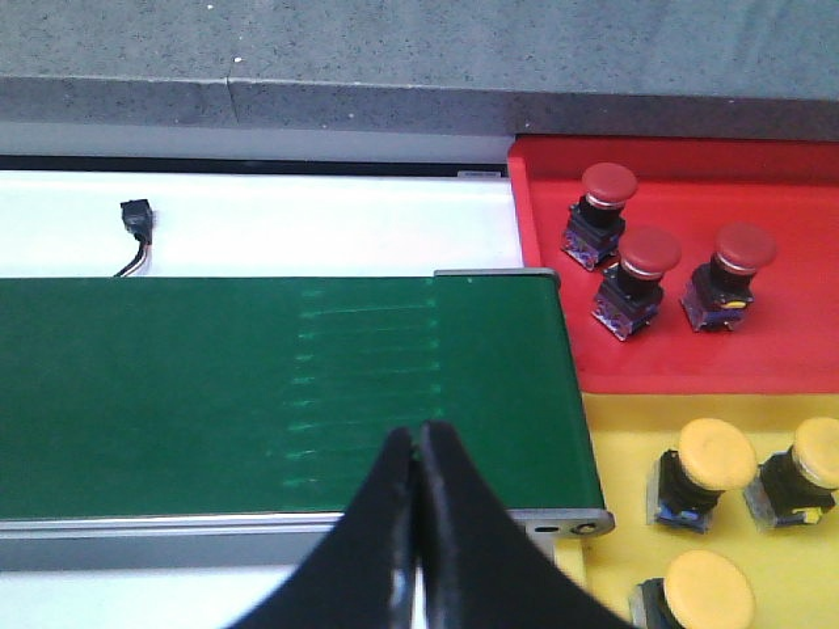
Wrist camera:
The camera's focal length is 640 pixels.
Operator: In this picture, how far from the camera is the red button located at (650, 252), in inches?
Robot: about 15.9 in
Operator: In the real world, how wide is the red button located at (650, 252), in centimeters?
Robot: about 3.7 cm
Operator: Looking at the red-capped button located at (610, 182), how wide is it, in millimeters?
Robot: about 35 mm
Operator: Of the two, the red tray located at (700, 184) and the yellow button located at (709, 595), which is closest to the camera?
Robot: the yellow button
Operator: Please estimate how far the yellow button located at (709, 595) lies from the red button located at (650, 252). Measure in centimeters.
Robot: about 20.1 cm
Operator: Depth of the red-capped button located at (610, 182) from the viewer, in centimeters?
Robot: about 44.4 cm
